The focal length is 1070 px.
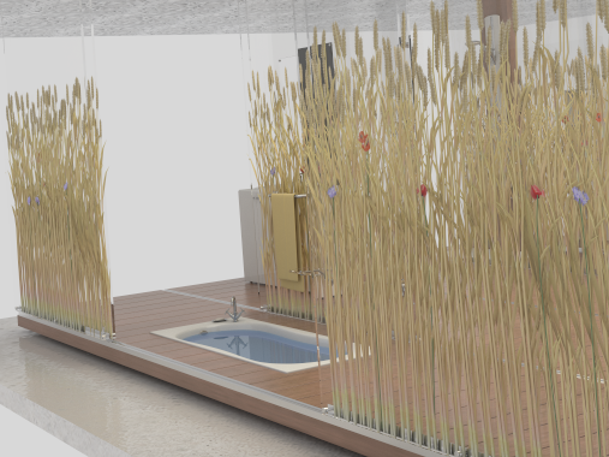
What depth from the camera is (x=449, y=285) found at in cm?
403

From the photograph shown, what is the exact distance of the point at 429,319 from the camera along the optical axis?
13.6ft

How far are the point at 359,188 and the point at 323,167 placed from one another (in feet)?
0.88

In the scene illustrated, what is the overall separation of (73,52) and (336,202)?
3036 mm

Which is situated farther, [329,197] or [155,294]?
[155,294]

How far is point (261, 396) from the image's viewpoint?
534 centimetres

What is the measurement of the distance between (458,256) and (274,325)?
3.26 metres

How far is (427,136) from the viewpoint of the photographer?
404 cm

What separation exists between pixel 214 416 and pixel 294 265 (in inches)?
67.7

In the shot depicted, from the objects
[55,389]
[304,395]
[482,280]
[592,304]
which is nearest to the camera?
[592,304]

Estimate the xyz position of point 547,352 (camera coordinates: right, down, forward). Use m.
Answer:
(0.81, 0.41, 3.66)

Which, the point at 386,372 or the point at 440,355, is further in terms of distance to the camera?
the point at 386,372

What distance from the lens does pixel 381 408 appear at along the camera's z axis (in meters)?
4.48

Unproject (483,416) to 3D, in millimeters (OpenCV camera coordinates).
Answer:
(643, 674, 3962)

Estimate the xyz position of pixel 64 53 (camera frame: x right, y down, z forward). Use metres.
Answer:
(-1.62, -1.17, 7.04)

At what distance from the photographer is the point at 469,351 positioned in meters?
3.99

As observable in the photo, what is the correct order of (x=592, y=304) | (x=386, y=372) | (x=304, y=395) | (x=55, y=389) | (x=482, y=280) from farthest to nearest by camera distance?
1. (x=55, y=389)
2. (x=304, y=395)
3. (x=386, y=372)
4. (x=482, y=280)
5. (x=592, y=304)

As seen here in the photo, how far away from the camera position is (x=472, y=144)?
3835 millimetres

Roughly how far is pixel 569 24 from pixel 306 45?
1.50 metres

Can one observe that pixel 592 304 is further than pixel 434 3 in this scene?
No

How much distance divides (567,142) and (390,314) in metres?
1.19

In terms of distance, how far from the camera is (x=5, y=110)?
8200 millimetres

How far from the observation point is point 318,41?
4.55 m
